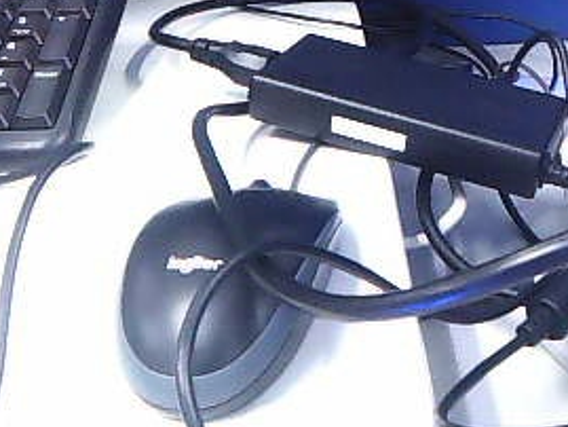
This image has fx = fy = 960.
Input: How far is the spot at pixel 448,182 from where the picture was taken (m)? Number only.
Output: 0.40
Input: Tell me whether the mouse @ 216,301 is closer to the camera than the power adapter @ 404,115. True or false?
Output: true
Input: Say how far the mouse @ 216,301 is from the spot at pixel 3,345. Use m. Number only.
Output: 0.08
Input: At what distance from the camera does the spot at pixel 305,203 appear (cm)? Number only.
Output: 32
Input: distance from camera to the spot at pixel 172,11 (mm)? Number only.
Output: 552
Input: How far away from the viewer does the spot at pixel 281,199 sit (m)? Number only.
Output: 0.32
